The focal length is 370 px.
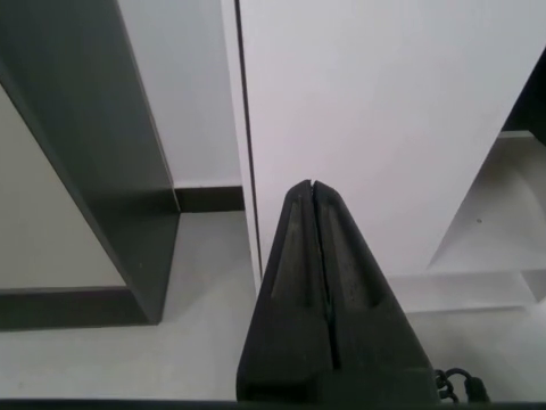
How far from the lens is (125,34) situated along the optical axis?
47.7 cm

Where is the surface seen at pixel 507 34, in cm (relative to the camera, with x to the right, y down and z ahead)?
(16.2, -11.7, 25.1)

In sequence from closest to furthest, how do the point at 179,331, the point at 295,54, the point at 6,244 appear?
the point at 295,54 < the point at 6,244 < the point at 179,331

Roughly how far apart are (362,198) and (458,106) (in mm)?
121

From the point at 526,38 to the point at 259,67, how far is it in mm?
186

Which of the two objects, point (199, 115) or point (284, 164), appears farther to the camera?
point (199, 115)

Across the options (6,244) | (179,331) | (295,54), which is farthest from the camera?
(179,331)

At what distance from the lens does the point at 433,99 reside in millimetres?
286

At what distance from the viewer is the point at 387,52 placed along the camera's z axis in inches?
10.12

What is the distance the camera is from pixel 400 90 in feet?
0.92

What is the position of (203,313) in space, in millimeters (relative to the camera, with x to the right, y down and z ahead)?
(-109, 170, 583)

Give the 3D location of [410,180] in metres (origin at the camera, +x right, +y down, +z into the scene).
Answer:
(0.131, -0.023, 0.352)

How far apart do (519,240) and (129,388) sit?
578 mm

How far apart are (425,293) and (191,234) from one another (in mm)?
416

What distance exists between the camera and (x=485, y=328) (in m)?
0.56

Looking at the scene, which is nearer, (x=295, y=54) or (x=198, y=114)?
(x=295, y=54)

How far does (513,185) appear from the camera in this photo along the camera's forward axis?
56.7 centimetres

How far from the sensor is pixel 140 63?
51.2 cm

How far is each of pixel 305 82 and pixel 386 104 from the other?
0.07 metres

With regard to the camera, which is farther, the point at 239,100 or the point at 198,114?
the point at 198,114

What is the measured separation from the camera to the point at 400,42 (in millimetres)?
252

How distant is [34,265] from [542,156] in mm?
692

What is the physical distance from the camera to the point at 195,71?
1.704 feet
